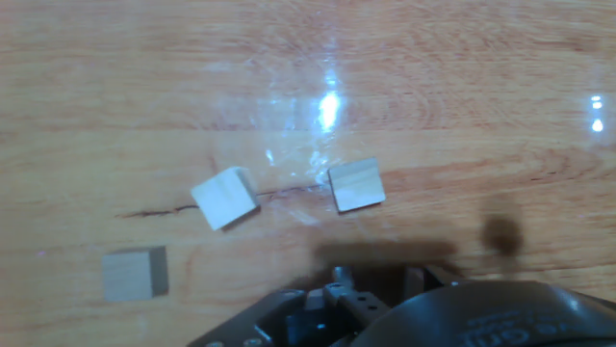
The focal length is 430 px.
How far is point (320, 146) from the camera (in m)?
0.297
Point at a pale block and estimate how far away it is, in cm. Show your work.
Location: (223, 196)
Opposite edges: (215, 176), (239, 217)
Apparent size = √((239 - 215)² + (217 - 176)²) = 48 px
Physical size ≈ 2.9 cm
Distance = focal length × physical size / apparent size = 430 × 2.9 / 48 = 26.0 cm
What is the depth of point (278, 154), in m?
0.297
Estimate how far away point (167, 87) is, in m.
0.297
